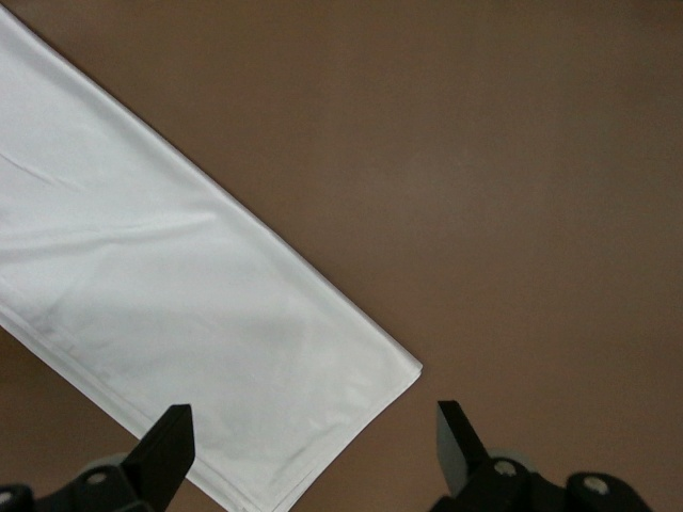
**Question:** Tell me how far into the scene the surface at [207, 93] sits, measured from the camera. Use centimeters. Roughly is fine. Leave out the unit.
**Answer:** 47

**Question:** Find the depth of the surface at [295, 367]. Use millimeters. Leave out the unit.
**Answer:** 494

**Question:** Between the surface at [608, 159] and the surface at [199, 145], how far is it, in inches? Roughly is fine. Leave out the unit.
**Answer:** 18

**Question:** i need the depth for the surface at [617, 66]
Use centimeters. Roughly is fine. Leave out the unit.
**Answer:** 45

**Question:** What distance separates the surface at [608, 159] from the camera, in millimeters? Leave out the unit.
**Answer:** 454

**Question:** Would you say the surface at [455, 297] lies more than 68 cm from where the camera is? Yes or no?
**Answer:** no

